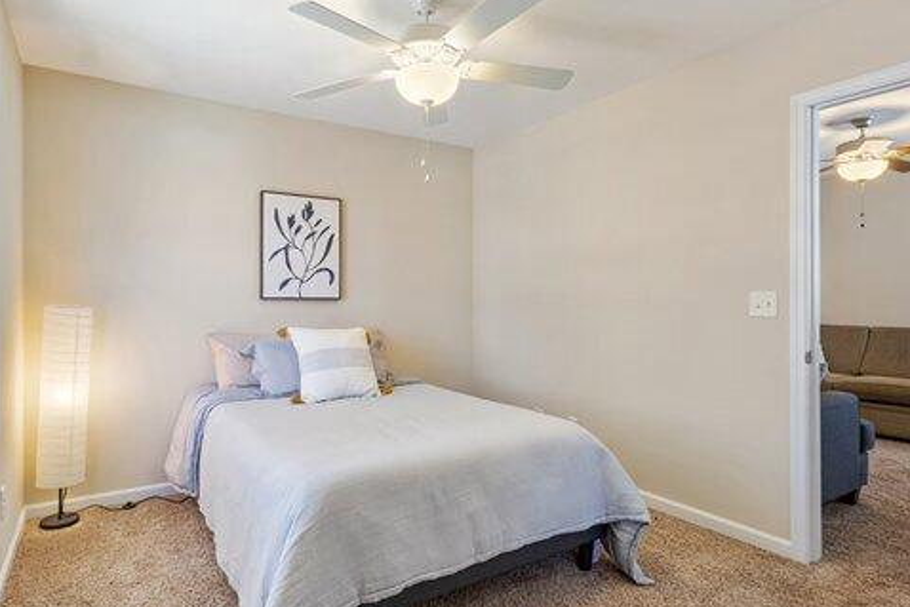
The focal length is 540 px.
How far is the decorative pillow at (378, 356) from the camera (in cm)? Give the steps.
Opposite edges: (372, 329), (386, 383)
True size ≈ 36.3 cm
Apparent size = √((386 − 372)² + (383 − 329)²) = 56 px
Distance = focal length × true size / apparent size = 540 × 36.3 / 56 = 350.0 cm
